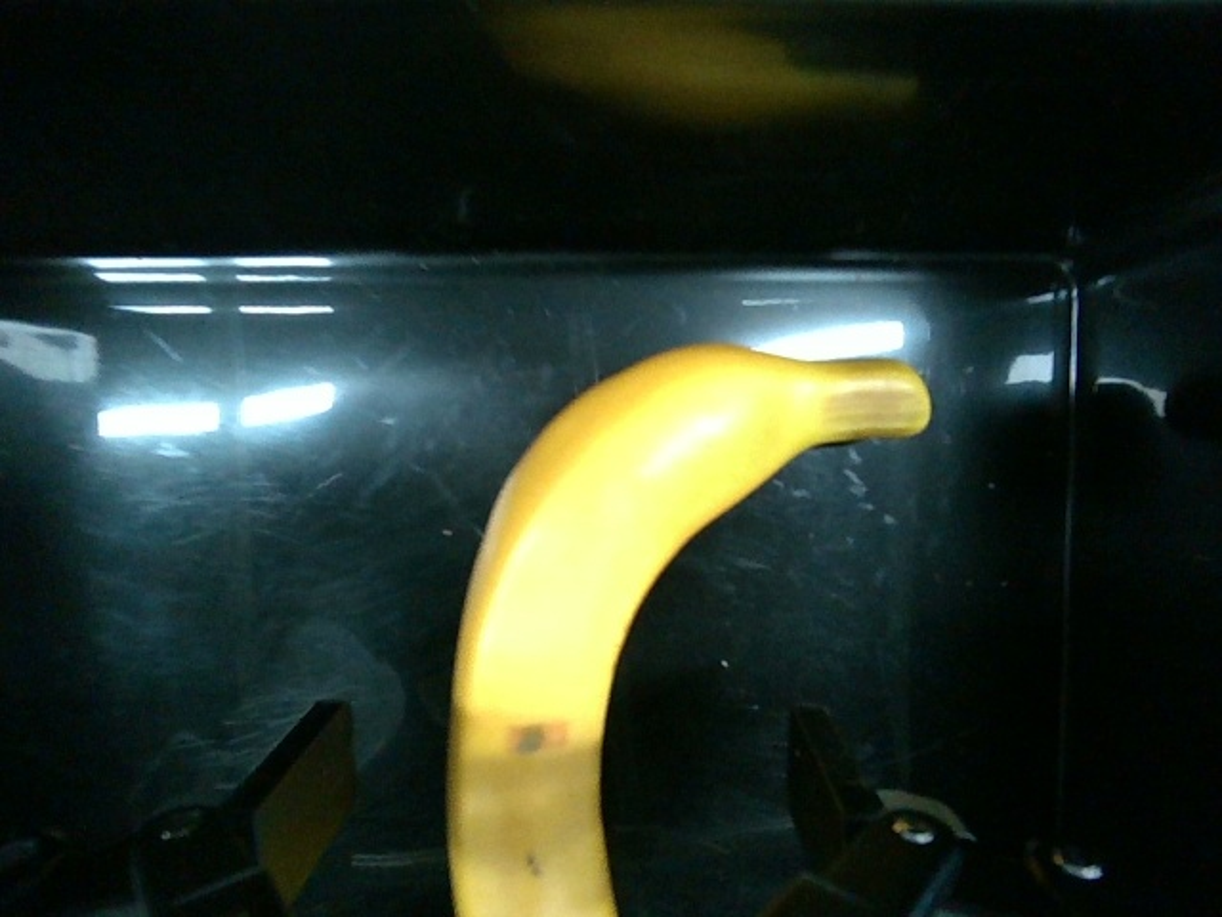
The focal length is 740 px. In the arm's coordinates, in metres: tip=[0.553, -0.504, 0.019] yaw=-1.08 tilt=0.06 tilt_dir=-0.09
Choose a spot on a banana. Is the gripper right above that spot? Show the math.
Banana: at (573, 574)
Where the gripper would land: (570, 746)
Offset right in the image ≈ 0.002 m
Offset up in the image ≈ 0.042 m
Image right, in the arm's axes = (cos(yaw), sin(yaw)) = (cos(-1.08), sin(-1.08)) = (0.471, -0.882)
Image up, in the arm's axes = (-sin(yaw), cos(yaw)) = (0.882, 0.471)
Move = offset right × image right + offset up × image up = 0.002 × (0.471, -0.882) + 0.042 × (0.882, 0.471) = (0.038, 0.018) m
Goal = tip + move = (0.553, -0.504) + (0.038, 0.018) = (0.591, -0.486) m
Length of the move = √(0.038² + 0.018²) = 0.042 m
Lined up (within 0.02 m)? 0.042 ≥ 0.02, so no
